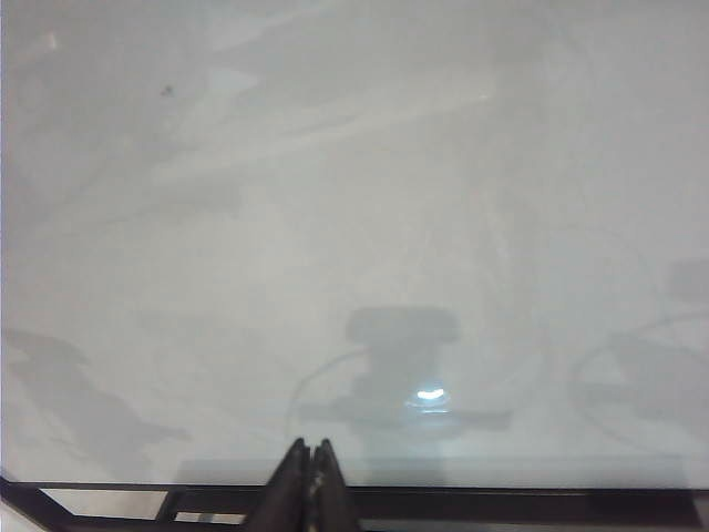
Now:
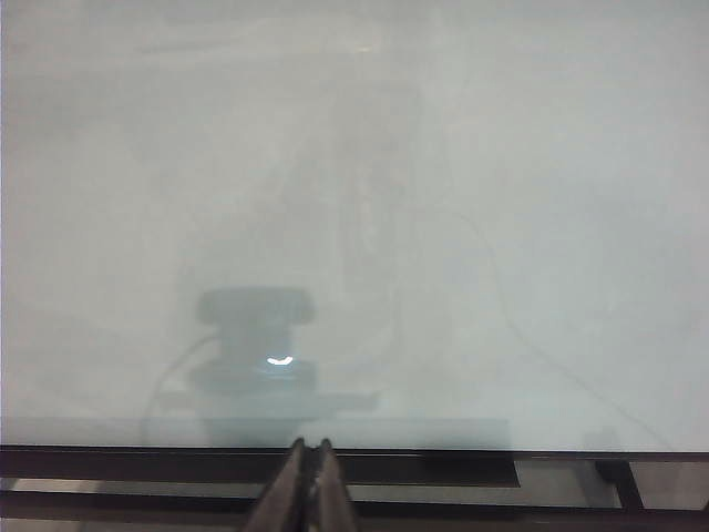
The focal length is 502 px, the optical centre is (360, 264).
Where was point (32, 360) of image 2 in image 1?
[234, 420]
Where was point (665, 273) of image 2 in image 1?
out of view
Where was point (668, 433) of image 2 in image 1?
out of view
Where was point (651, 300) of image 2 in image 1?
out of view
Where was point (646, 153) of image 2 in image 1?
out of view
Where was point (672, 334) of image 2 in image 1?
out of view
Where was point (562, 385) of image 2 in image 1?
out of view
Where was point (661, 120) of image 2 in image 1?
out of view
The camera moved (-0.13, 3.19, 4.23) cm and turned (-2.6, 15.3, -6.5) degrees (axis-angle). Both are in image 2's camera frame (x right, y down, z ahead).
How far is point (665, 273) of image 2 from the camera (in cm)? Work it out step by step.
Match in image 1: out of view, so can't triangulate
Estimated depth ≈ 34.9 cm
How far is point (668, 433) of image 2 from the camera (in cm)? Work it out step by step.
Match in image 1: out of view, so can't triangulate
Estimated depth ≈ 47.2 cm
